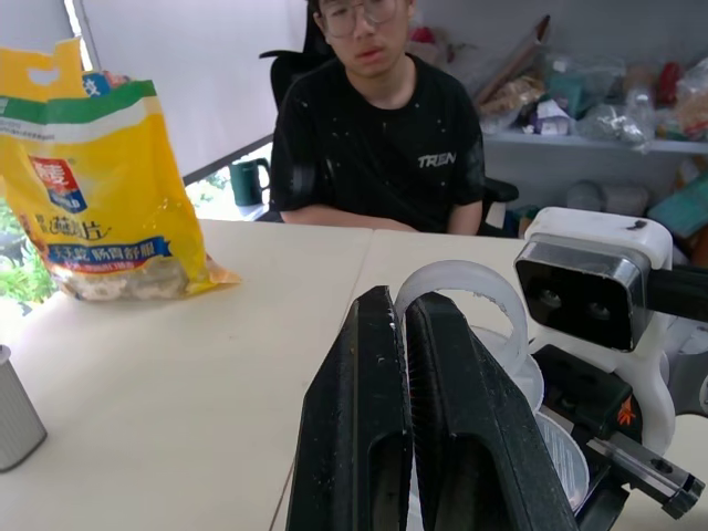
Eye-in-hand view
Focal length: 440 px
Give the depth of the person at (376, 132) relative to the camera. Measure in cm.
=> 86.7 cm
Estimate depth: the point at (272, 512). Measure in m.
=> 0.299 m
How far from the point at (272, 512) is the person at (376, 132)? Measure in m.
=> 0.729 m
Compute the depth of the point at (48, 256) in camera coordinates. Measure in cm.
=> 45.9 cm
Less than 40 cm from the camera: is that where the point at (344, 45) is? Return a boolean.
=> False
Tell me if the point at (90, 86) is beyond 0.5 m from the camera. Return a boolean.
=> False
